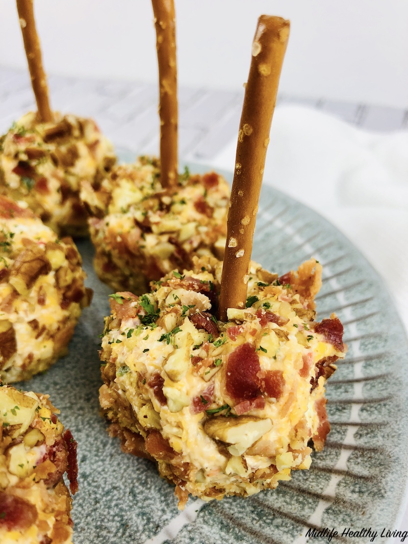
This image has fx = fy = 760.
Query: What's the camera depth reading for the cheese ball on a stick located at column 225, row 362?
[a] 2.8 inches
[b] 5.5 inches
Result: [b]
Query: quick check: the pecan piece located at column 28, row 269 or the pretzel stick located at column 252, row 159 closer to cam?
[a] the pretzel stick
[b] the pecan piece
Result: [a]
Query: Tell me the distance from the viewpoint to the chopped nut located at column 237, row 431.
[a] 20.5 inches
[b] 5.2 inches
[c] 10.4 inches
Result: [b]
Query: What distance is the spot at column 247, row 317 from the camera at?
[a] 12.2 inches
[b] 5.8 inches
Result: [b]
